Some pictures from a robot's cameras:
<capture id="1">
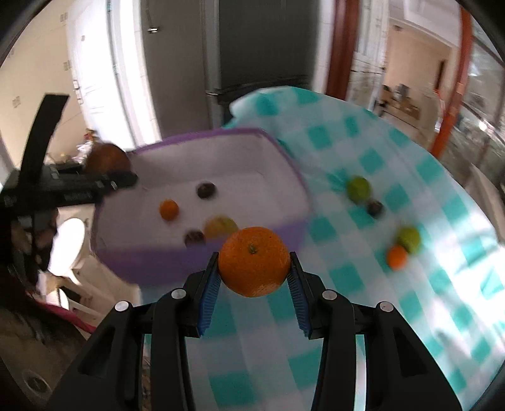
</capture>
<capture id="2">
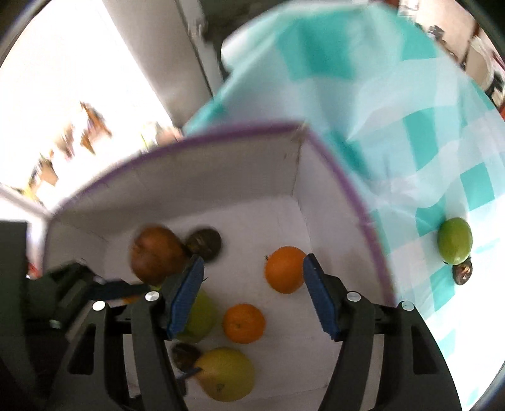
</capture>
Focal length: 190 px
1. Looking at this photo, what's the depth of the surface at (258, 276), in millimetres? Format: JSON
{"answer_mm": 196}
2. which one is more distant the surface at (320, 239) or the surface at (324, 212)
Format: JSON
{"answer": "surface at (320, 239)"}
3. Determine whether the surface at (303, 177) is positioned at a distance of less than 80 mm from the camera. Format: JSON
{"answer": false}
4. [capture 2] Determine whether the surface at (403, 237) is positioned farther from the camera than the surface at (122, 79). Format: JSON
{"answer": false}
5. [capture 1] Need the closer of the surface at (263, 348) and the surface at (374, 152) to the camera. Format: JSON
{"answer": "surface at (263, 348)"}
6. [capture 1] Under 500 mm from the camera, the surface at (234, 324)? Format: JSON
{"answer": true}
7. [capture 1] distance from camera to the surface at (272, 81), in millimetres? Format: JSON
{"answer_mm": 718}
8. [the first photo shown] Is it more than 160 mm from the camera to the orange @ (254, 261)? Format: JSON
{"answer": false}
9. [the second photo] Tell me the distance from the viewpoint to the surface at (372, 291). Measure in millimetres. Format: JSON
{"answer_mm": 94}
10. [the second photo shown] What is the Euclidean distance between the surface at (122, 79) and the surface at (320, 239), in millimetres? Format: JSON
{"answer_mm": 1185}
